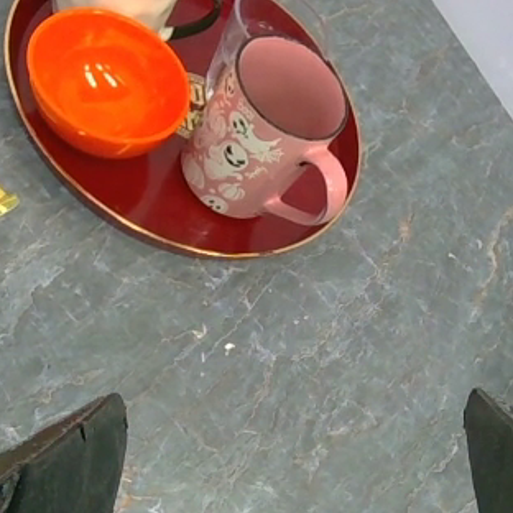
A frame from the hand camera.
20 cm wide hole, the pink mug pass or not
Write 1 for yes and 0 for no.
1
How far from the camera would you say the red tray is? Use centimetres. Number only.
48.4
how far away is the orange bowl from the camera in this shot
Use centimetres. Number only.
47.1
